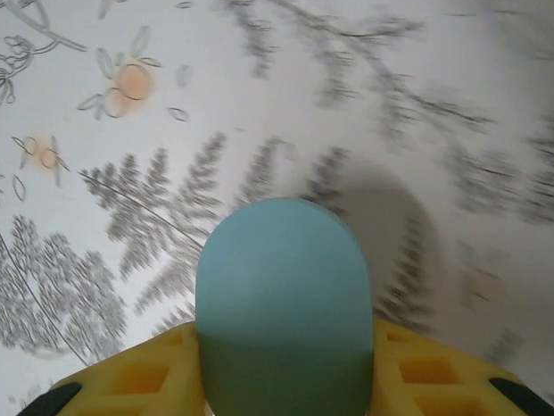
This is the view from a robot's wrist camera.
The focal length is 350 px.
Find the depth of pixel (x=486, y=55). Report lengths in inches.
3.7 in
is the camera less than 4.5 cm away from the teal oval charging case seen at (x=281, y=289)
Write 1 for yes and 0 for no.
0
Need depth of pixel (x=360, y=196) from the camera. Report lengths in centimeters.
10.3 cm
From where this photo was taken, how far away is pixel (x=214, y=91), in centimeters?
11.1 cm
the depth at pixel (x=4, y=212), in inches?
5.2 in
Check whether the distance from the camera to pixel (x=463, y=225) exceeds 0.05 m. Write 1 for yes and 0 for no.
1
